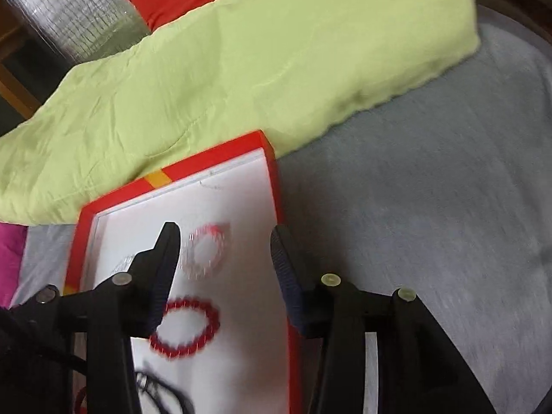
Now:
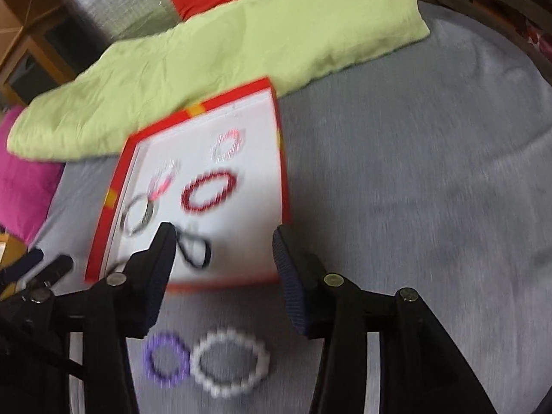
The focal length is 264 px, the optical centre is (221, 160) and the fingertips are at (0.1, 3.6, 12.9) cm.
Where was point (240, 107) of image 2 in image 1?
[220, 172]
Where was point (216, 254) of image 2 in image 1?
out of view
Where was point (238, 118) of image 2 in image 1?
[220, 189]
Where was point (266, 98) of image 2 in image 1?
[259, 160]
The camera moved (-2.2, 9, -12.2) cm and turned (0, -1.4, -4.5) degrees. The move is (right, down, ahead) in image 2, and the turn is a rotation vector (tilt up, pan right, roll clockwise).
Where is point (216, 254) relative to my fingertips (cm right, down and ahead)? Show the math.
Match in image 1: out of view, so can't triangulate
Estimated depth ≈ 24.2 cm
Right of the camera ≈ -0.5 cm
Down from the camera ≈ 9.0 cm
Offset = (right, down, depth) − fingertips = (-0.5, 9.0, 24.2) − (0.1, 3.6, 12.9) = (-0.6, 5.4, 11.3) cm
Would the fingertips close on that exact spot? no
